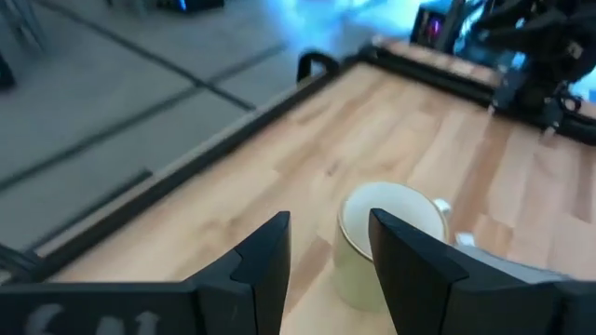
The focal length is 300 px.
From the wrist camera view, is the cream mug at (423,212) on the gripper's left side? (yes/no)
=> no
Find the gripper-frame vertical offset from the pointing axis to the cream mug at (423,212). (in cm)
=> down 7.5 cm
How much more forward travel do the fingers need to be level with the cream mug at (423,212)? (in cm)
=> around 15.0 cm
